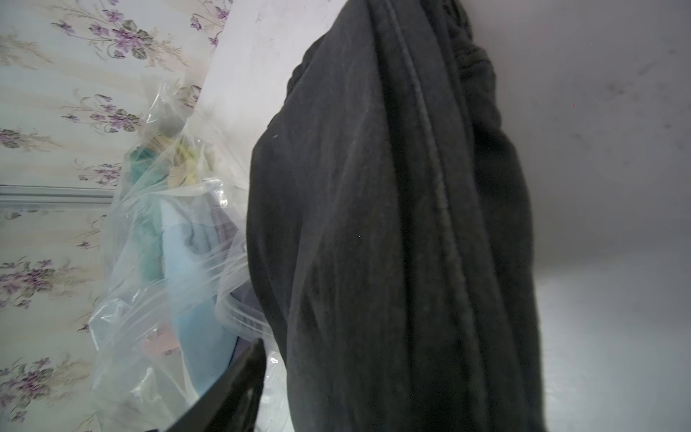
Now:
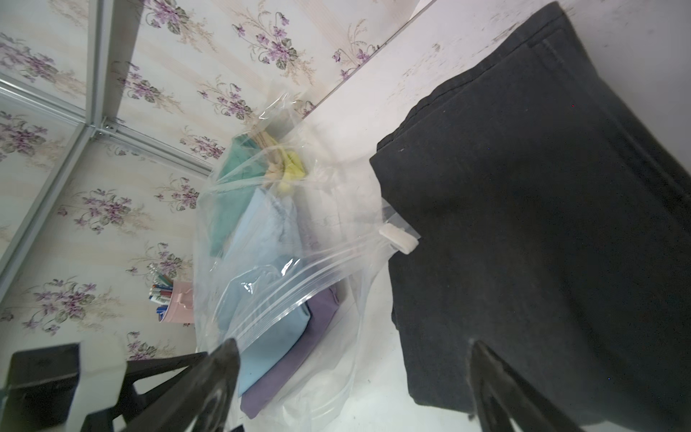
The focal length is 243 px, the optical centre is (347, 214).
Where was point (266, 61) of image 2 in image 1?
[119, 55]
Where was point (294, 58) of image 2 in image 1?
[149, 41]
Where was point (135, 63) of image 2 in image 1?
out of view
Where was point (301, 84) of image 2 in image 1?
[174, 68]
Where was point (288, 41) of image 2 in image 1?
[131, 23]
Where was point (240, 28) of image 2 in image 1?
[64, 25]
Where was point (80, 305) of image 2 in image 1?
[40, 382]
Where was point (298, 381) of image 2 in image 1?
hidden
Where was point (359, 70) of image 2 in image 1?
[223, 32]
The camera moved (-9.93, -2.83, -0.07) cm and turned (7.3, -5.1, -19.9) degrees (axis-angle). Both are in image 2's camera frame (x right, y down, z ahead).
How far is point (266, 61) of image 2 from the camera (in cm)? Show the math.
Match in image 1: (119, 55)
Lens distortion: small, but non-square pixels can throw off triangulation
Depth by eye ≈ 53.1 cm
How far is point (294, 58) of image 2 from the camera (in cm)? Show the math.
Match in image 1: (149, 41)
Lens distortion: small, but non-square pixels can throw off triangulation
Depth by eye ≈ 52.3 cm
